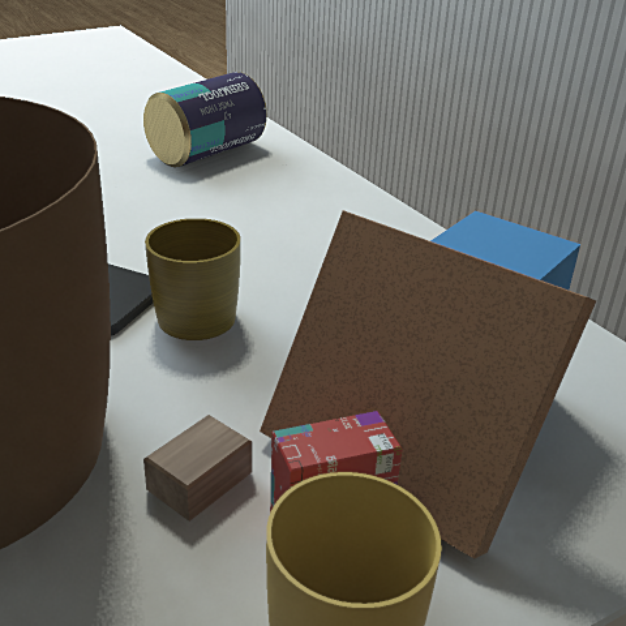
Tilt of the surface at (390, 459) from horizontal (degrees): 90
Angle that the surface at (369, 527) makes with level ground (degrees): 88
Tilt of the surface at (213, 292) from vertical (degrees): 3
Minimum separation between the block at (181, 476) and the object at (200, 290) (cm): 10
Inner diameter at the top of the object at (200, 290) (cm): 6
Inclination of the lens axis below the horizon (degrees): 33
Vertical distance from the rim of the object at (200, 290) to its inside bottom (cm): 6
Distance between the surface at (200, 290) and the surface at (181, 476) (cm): 15
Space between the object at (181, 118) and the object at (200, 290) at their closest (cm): 22
